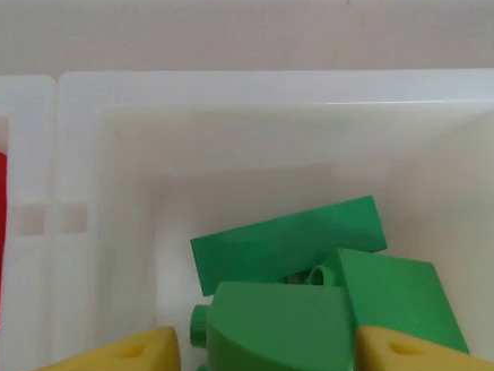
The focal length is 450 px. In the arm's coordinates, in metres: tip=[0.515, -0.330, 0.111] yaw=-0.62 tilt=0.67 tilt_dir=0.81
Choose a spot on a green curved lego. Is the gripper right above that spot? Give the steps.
Green curved lego: at (282, 368)
Spot straight below the gripper: (266, 350)
Gap right in the picture ≈ 0.001 m
Gap up in the picture ≈ -0.002 m
Picture right, in the arm's axes = (cos(yaw), sin(yaw)) = (cos(-0.62), sin(-0.62)) = (0.814, -0.581)
Picture up, in the arm's axes = (-sin(yaw), cos(yaw)) = (0.581, 0.814)
Move = gap right × picture right + gap up × picture up = 0.001 × (0.814, -0.581) + (-0.002) × (0.581, 0.814) = (0.000, -0.002) m
New position = tip + move = (0.515, -0.330) + (0.000, -0.002) = (0.515, -0.332) m
Distance to move = √(0.000² + (-0.002)²) = 0.002 m
Lined up (within 0.02 m)? 0.002 < 0.02, so yes
